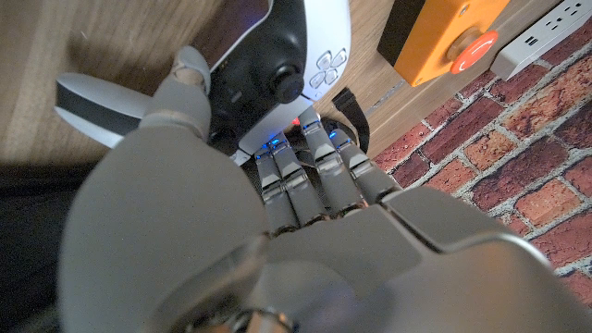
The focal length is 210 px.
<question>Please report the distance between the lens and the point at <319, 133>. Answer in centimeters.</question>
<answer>13</answer>
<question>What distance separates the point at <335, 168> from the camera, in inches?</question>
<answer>4</answer>
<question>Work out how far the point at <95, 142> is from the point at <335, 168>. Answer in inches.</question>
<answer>8</answer>
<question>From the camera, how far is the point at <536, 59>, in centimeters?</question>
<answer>46</answer>
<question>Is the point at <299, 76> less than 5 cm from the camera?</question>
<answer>no</answer>
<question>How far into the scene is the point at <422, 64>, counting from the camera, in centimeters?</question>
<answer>20</answer>
